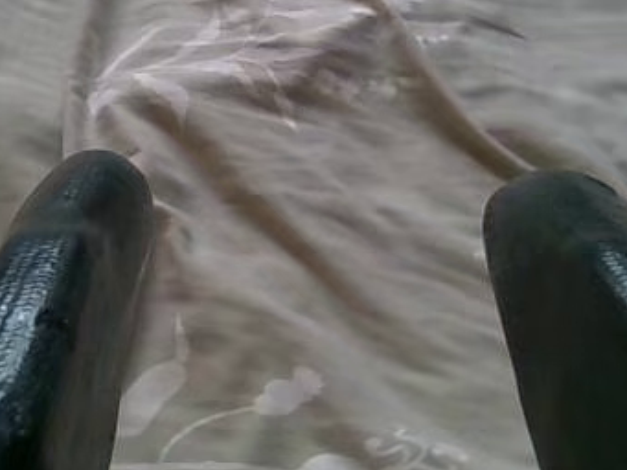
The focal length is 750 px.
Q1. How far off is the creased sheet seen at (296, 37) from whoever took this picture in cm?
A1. 37.9

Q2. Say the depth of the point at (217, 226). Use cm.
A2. 32.4

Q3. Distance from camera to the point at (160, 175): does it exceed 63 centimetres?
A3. No.

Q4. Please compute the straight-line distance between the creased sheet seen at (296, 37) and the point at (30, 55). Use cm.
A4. 14.0

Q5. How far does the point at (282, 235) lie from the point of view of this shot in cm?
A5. 32.5

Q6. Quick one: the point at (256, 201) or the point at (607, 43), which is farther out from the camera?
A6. point at (607, 43)

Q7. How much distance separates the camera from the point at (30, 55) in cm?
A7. 37.1

